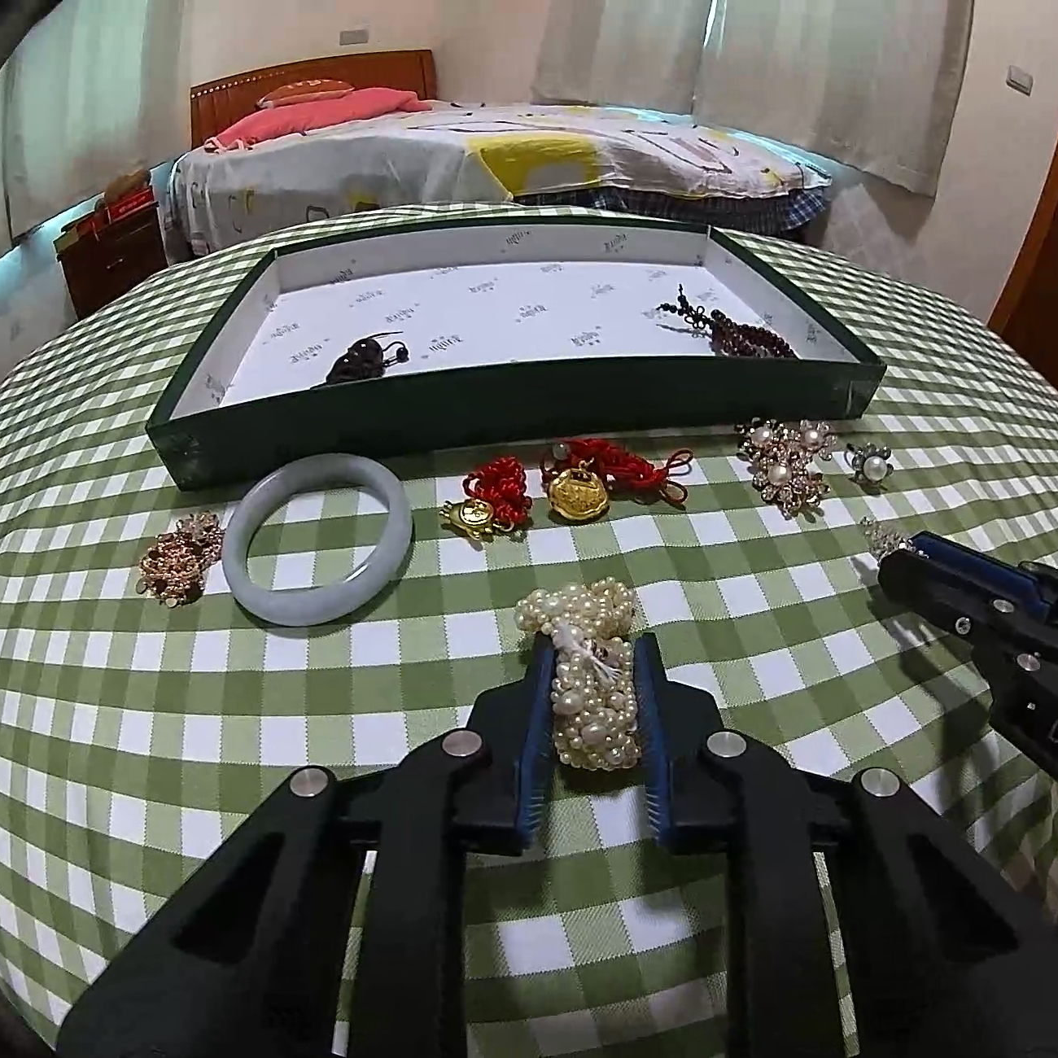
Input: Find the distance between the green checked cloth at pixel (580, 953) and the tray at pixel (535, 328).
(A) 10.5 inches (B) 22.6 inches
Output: (A)
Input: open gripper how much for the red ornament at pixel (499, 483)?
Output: 0.9 inches.
